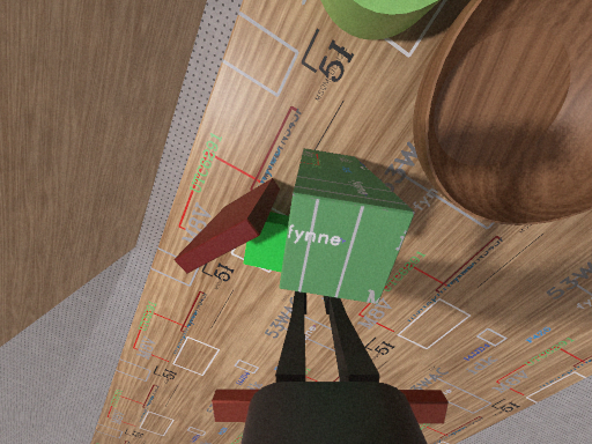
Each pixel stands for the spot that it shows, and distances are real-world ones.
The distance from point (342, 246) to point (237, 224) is 2.7 inches.
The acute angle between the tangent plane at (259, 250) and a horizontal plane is 0 deg.
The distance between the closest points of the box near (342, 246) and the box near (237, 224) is 0.7 inches.
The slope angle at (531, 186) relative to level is 57 deg.
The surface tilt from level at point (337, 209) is 0 deg.
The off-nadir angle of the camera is 25 deg.
